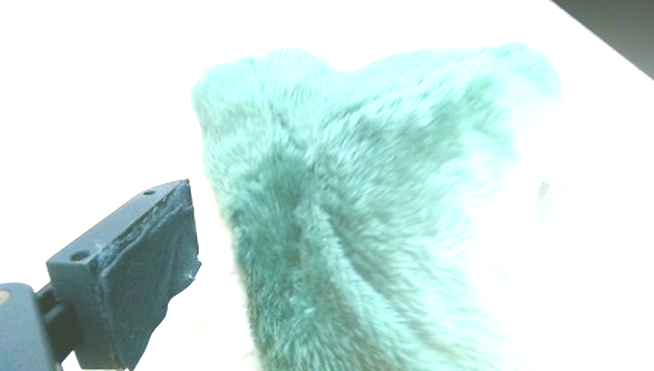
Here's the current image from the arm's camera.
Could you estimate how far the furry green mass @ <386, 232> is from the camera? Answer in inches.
2.8 in

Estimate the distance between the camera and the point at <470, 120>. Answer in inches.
3.4 in

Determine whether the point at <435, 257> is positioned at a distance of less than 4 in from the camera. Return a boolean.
true

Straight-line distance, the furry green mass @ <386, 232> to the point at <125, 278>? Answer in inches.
2.0 in

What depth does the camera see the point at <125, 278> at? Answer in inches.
2.5 in

